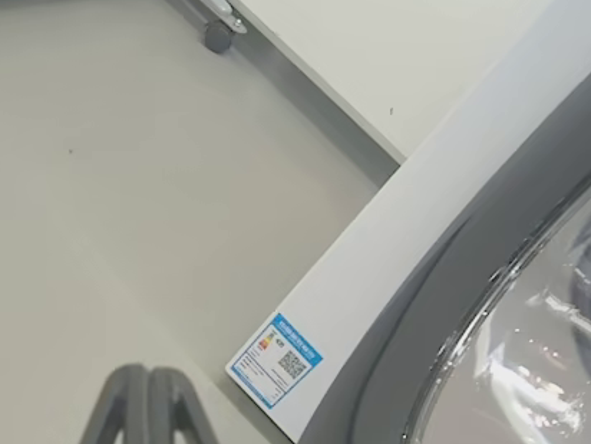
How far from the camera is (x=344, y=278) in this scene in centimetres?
67.0

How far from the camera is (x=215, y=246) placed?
0.930 metres

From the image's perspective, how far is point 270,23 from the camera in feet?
4.013

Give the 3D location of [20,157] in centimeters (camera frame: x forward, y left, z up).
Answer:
(80.7, 32.4, 8.1)

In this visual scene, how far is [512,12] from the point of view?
103.3cm

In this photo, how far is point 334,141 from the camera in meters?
1.298

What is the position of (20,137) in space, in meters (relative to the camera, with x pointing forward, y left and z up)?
(0.827, 0.331, 0.107)

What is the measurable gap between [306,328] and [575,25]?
351mm

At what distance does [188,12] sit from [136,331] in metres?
0.737

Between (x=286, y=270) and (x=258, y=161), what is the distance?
213mm

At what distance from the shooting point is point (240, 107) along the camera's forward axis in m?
1.190

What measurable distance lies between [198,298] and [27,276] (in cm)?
21.9

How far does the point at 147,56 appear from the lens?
112.1cm

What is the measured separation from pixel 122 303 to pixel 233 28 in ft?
2.161

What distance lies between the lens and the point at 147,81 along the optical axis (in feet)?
3.536

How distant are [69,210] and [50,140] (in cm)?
11.2

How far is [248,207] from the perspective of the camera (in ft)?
3.378

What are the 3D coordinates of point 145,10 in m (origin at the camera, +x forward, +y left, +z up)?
(1.212, 0.253, 0.359)
